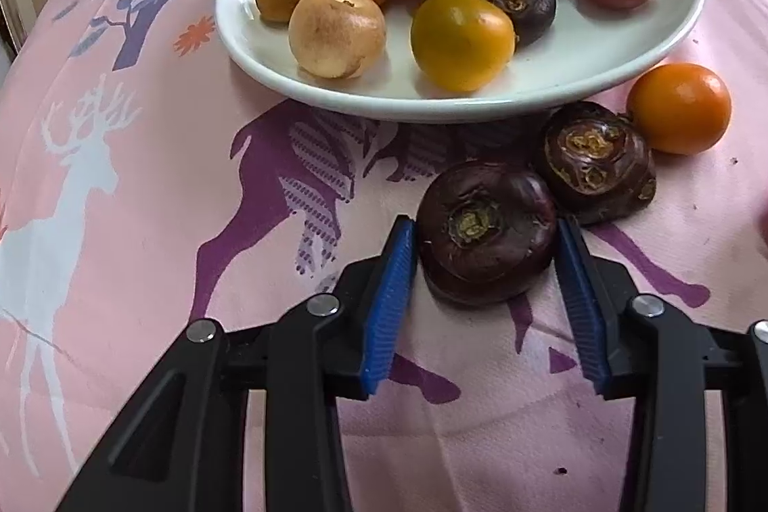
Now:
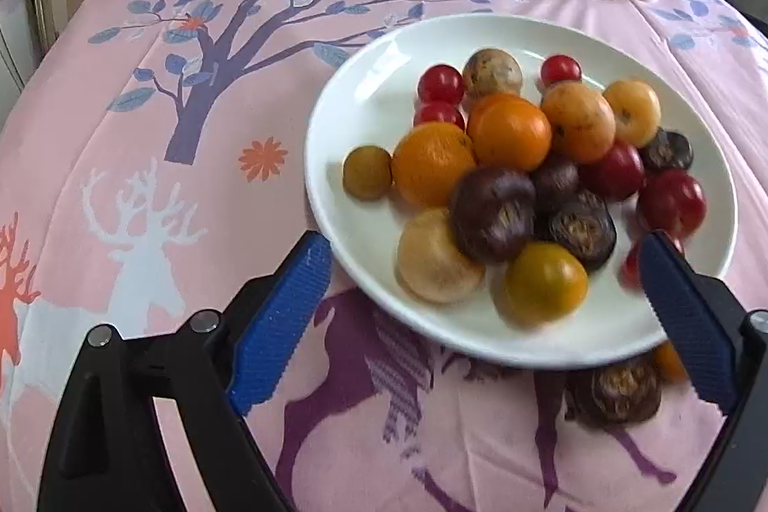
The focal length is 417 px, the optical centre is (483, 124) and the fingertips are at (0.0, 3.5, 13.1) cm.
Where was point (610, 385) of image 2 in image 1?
[572, 149]
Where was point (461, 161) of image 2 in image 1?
out of view
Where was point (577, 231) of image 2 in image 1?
out of view
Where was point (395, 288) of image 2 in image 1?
[293, 77]
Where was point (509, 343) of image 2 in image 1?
[423, 106]
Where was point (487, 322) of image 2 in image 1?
[402, 95]
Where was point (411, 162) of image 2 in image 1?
out of view
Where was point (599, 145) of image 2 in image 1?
out of view
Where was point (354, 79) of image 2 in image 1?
out of view
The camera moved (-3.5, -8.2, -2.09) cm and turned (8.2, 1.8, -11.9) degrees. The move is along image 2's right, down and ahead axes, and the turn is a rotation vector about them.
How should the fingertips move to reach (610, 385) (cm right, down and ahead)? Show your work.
Same point in image 1: (572, 149)
Lens distortion: too large to triangulate
Estimated depth ≈ 14.9 cm
Right of the camera ≈ 5.5 cm
Down from the camera ≈ 11.3 cm
Offset = (right, down, depth) - fingertips = (5.5, 11.3, 14.9) - (0.0, 3.5, 13.1) = (5.5, 7.8, 1.8) cm
Is that point where the fingertips would close? no
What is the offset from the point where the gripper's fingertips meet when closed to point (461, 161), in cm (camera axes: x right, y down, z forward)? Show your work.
Same point in image 1: out of view, so can't triangulate
Estimated depth ≈ 19.2 cm
Right of the camera = (x - centre x) · depth / focal length = (461 - 483) · 19.2 / 417 = -1.0 cm
Down from the camera = (y - centre y) · depth / focal length = (161 - 124) · 19.2 / 417 = 1.7 cm
Offset = (right, down, depth) - fingertips = (-1.0, 1.7, 19.2) - (0.0, 3.5, 13.1) = (-1.0, -1.8, 6.1) cm
Is that point where the fingertips would close? no
